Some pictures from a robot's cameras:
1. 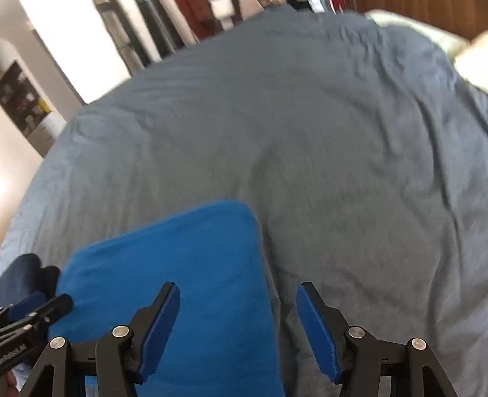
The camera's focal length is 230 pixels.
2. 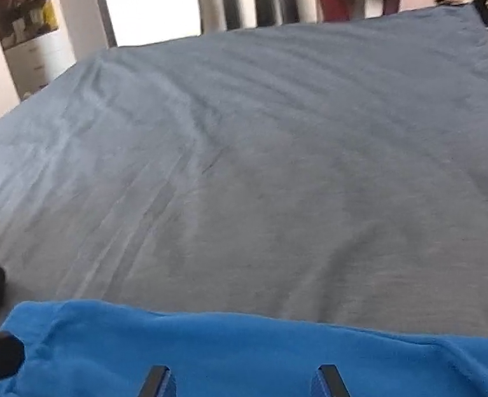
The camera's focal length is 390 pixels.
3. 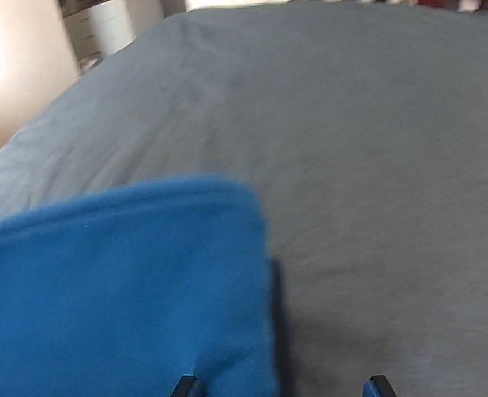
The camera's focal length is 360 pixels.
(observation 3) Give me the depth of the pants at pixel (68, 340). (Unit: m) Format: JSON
{"result_m": 0.127}
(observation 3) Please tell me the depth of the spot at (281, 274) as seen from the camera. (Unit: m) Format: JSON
{"result_m": 0.263}
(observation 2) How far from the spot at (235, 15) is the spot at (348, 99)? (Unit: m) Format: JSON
{"result_m": 1.302}
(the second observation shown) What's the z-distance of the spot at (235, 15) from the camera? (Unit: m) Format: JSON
{"result_m": 1.735}
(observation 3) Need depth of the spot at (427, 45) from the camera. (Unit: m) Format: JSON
{"result_m": 0.678}
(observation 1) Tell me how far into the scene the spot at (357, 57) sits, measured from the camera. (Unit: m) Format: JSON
{"result_m": 0.441}
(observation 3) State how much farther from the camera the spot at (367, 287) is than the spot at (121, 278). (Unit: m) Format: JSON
{"result_m": 0.101}
